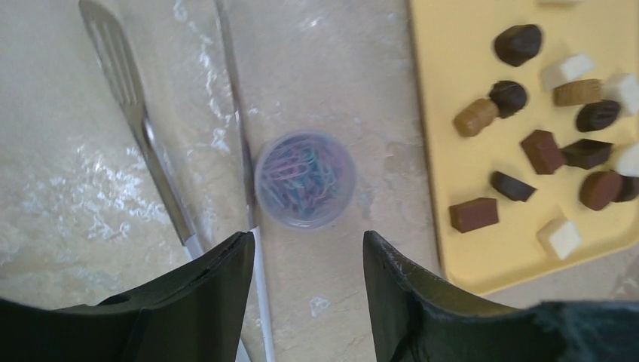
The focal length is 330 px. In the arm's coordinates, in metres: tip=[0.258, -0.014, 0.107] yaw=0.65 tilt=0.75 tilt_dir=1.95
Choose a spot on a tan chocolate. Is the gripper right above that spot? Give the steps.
Tan chocolate: at (582, 92)
Where the gripper would land: (294, 220)
Offset right in the image: about 0.230 m
Offset up in the image: about 0.085 m
Image right, in the arm's axes = (cos(yaw), sin(yaw)) = (cos(0.65), sin(0.65)) = (0.796, 0.605)
Image up, in the arm's axes = (-sin(yaw), cos(yaw)) = (-0.605, 0.796)
Move = offset right * image right + offset up * image up = 0.230 * (0.796, 0.605) + 0.085 * (-0.605, 0.796) = (0.132, 0.207) m
New position = tip + move = (0.258, -0.014) + (0.132, 0.207) = (0.390, 0.193) m
Distance to move = sqrt(0.132^2 + 0.207^2) = 0.246 m
Lined up (within 0.02 m)? 0.246 >= 0.02, so no
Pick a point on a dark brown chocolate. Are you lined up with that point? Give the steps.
Dark brown chocolate: at (473, 214)
Where the gripper would land: (294, 220)
Offset right in the image: about 0.148 m
Offset up in the image: about -0.011 m
Image right, in the arm's axes = (cos(yaw), sin(yaw)) = (cos(0.65), sin(0.65)) = (0.796, 0.605)
Image up, in the arm's axes = (-sin(yaw), cos(yaw)) = (-0.605, 0.796)
Move = offset right * image right + offset up * image up = 0.148 * (0.796, 0.605) + (-0.011) * (-0.605, 0.796) = (0.124, 0.081) m
New position = tip + move = (0.258, -0.014) + (0.124, 0.081) = (0.382, 0.067) m
Distance to move = sqrt(0.124^2 + 0.081^2) = 0.148 m
Lined up (within 0.02 m)? 0.148 >= 0.02, so no
